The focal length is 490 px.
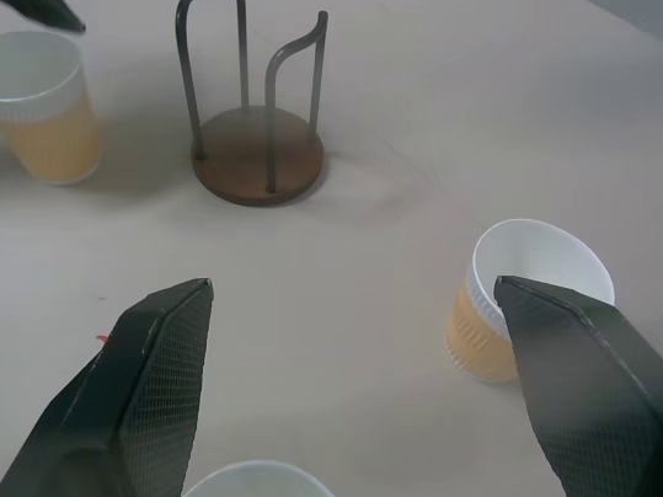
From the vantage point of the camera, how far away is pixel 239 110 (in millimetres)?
408

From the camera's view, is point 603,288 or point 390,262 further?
point 390,262

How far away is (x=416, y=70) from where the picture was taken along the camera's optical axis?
0.475 metres

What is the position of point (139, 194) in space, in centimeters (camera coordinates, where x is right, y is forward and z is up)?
(-14.1, 35.2, 3.9)

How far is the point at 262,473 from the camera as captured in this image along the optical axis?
189 mm

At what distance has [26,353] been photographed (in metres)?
0.278

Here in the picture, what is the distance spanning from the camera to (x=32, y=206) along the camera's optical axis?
338mm

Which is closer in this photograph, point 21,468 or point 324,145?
point 21,468

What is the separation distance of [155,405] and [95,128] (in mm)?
332

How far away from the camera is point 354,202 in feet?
1.219

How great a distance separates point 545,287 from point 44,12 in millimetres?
260

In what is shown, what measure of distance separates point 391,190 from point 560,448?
31.4cm

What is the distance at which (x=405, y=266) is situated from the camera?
13.52 inches

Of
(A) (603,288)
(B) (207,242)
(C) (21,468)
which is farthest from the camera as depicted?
(B) (207,242)

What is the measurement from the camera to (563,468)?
0.079 meters

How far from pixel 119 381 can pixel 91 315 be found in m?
0.262

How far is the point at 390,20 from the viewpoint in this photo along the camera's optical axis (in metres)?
0.523

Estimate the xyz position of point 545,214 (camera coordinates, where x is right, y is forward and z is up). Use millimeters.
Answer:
(166, 387, 26)

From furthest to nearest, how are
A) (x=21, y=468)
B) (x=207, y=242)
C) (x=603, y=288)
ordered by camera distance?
1. (x=207, y=242)
2. (x=603, y=288)
3. (x=21, y=468)

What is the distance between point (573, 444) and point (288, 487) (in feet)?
0.486

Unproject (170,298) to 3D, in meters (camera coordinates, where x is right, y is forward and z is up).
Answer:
(-0.028, 0.083, -0.009)

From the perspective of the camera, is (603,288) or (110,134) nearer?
(603,288)

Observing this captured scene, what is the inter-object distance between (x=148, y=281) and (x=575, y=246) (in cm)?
25.6
